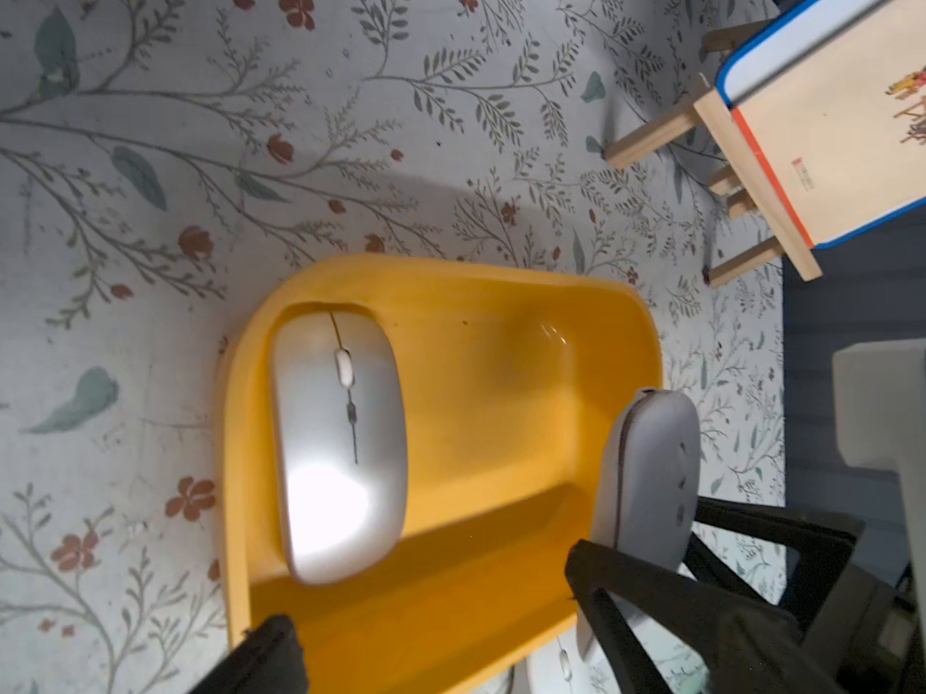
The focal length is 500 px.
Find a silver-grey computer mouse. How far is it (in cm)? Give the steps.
Pixel: (341, 433)
Opposite edges: (331, 311), (350, 574)
Span in pixels = √((350 - 331)² + (574 - 311)²) = 264 px
True span ≈ 10.5 cm
Distance from the camera = focal length × true span / span in pixels = 500 × 10.5 / 264 = 19.9 cm
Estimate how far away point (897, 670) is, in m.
0.119
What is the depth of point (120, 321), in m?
0.176
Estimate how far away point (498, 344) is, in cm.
29.2
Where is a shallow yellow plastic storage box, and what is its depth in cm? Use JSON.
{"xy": [528, 352], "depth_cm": 30.8}
